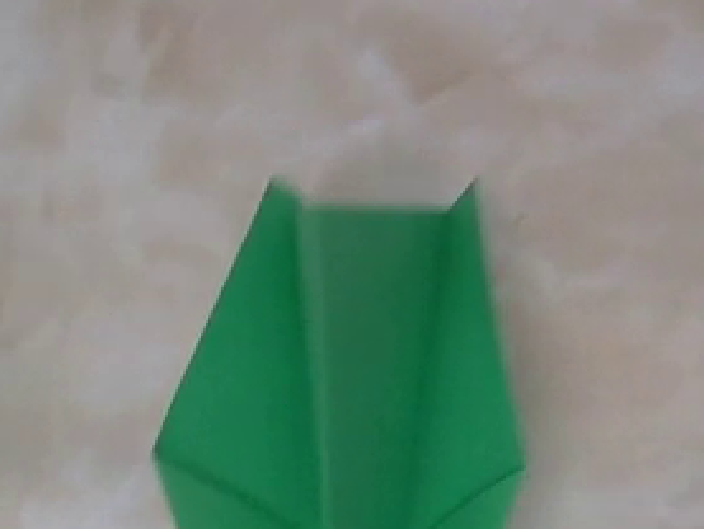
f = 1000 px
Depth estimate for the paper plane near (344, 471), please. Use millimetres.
288 millimetres
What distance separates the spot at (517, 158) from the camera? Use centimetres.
31.0 centimetres
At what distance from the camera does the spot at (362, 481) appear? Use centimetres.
28.6 centimetres
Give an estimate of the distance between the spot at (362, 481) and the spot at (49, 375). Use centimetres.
9.9 centimetres
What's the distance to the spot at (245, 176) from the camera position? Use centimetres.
32.0 centimetres
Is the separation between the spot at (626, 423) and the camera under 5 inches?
no
